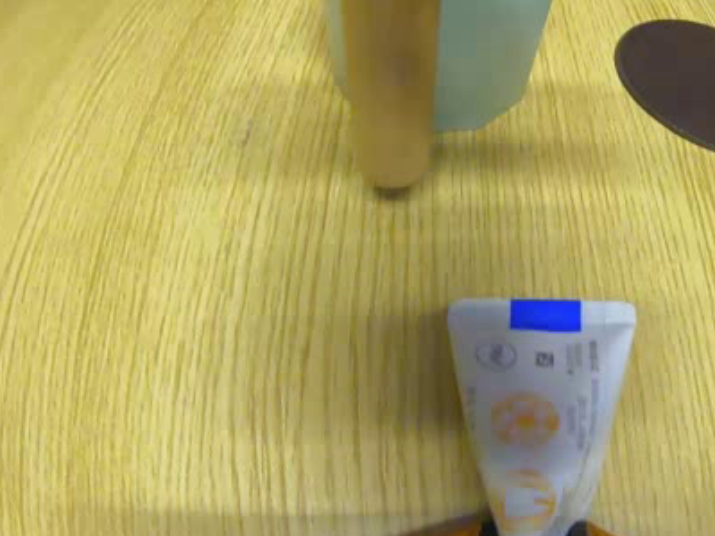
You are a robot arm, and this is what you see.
distance pixel (500, 92) and the toothpaste at (534, 398)
(Unit: inches) Answer: 5.1 inches
distance the desktop at (68, 337) and the dark round coaster at (712, 90)
(Unit: inches) Answer: 11.1 inches
distance pixel (438, 198) and pixel (334, 341)
(Unit: inches) Answer: 2.6 inches
distance pixel (488, 223) and pixel (156, 4)
(Unit: inches) Answer: 9.4 inches
